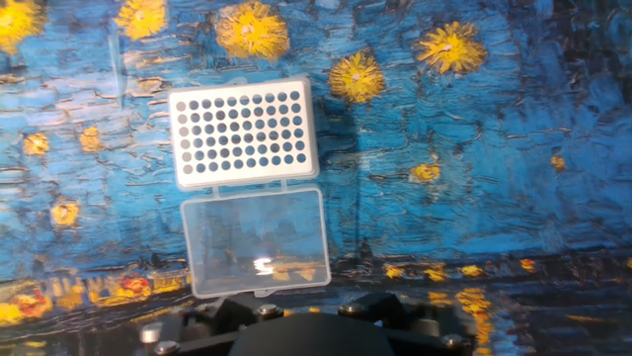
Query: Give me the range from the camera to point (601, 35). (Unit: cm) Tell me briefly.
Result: 42.4 cm from the camera.
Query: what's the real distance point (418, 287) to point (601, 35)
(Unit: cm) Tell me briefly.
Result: Just about 29.5 cm.
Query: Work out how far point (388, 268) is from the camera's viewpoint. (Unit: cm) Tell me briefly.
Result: Point (388, 268) sits about 42.2 cm away.
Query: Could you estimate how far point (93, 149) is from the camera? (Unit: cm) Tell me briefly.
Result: 42.1 cm, roughly.
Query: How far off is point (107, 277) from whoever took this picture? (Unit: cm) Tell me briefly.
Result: Looks like 42.4 cm.
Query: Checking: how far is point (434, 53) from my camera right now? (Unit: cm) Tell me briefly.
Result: Looks like 42.4 cm.
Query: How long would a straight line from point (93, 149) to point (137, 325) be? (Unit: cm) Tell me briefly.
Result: Approximately 17.1 cm.
